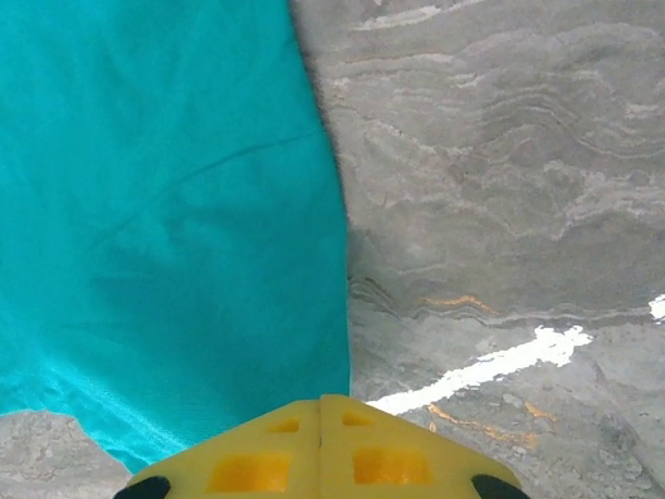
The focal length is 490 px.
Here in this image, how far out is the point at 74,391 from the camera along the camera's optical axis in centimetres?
21.8

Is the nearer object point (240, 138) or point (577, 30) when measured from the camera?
point (577, 30)

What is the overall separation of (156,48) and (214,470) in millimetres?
149

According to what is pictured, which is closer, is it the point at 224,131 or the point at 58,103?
the point at 224,131

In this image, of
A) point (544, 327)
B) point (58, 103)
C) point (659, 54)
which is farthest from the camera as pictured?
point (58, 103)

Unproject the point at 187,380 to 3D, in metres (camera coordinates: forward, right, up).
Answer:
(0.187, -0.056, -0.050)

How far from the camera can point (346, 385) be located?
172mm

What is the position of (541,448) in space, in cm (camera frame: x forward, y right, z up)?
(15.6, 6.5, -6.2)

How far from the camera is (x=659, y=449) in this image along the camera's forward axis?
0.145 m

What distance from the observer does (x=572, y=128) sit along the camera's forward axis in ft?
0.434

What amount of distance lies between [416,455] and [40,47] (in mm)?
201

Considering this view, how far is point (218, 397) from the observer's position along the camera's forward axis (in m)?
0.184

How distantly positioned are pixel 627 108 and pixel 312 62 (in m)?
0.090

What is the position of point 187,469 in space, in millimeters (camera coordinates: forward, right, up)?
(66, -20, -30)

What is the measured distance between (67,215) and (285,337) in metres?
0.109

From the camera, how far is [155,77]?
0.559ft

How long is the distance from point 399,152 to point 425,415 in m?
0.088

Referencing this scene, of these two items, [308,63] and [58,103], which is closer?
[308,63]

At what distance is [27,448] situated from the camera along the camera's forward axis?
0.839 feet

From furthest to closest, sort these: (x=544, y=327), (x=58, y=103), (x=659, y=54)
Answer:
(x=58, y=103), (x=544, y=327), (x=659, y=54)

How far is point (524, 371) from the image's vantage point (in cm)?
15.3

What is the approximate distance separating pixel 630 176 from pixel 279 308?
0.373 ft

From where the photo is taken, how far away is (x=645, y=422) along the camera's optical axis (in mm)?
144
